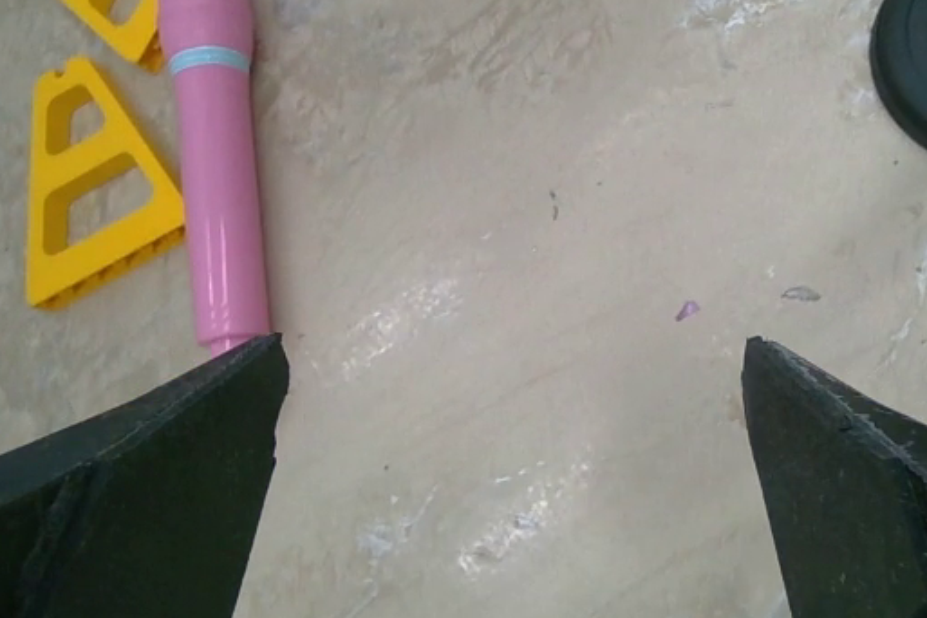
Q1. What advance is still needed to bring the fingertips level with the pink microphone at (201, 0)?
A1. 25.0 cm

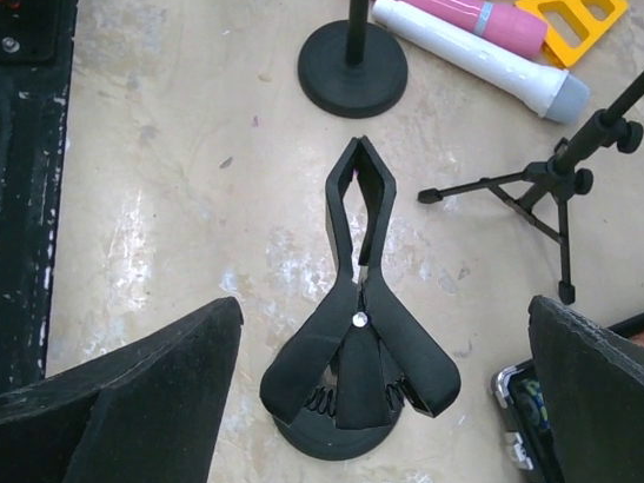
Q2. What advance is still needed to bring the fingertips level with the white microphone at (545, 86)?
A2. 36.5 cm

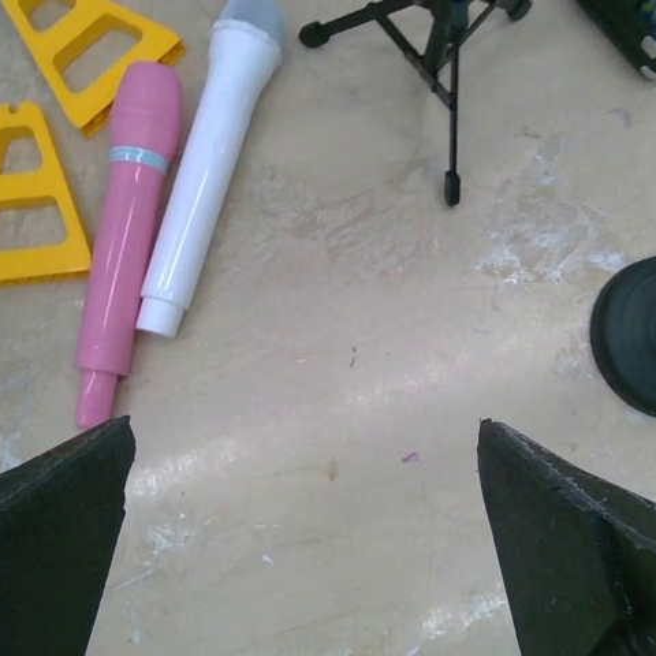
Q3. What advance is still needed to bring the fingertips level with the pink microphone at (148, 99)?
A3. 27.5 cm

